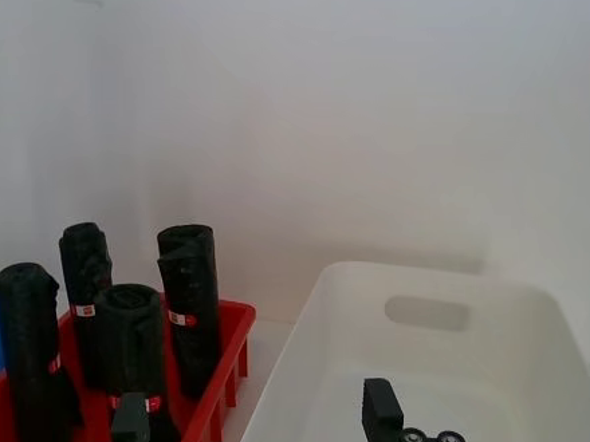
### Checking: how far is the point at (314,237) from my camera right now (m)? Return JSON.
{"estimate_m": 0.578}

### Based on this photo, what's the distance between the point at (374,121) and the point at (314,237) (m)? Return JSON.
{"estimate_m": 0.139}

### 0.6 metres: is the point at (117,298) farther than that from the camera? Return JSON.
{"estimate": false}

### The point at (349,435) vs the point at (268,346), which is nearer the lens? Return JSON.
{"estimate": "point at (349,435)"}

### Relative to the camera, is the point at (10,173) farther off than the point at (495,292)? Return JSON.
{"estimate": true}

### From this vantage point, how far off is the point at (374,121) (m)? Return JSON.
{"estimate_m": 0.523}

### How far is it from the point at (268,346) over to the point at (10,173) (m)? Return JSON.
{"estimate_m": 0.381}

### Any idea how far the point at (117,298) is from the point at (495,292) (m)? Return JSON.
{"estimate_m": 0.324}

